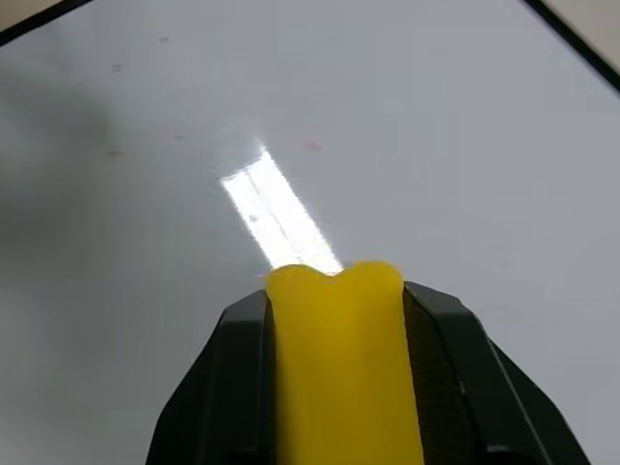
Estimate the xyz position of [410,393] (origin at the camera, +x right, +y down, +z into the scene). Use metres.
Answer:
(0.017, 0.027, 0.088)

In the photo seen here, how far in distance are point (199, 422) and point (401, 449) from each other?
0.04 meters

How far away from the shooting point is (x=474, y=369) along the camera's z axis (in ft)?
0.23

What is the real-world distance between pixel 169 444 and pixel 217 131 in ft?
0.32

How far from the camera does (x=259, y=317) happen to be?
0.09 meters

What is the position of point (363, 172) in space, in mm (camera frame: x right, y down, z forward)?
(14, -16, 141)

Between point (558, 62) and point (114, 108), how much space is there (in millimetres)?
129

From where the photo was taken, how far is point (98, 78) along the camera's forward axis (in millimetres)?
148

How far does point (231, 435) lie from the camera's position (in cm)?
6.1

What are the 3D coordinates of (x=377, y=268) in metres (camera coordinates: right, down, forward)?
(0.014, 0.007, 0.106)

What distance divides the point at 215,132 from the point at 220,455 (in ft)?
0.33

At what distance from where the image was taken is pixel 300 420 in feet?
0.28

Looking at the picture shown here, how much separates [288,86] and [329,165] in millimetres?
27

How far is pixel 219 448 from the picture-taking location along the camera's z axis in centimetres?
6.0

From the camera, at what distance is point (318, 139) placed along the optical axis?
14.4 cm

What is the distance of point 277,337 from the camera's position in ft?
0.30

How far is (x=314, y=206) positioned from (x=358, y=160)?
0.058 ft

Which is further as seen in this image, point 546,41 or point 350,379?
point 546,41

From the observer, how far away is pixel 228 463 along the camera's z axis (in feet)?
0.19
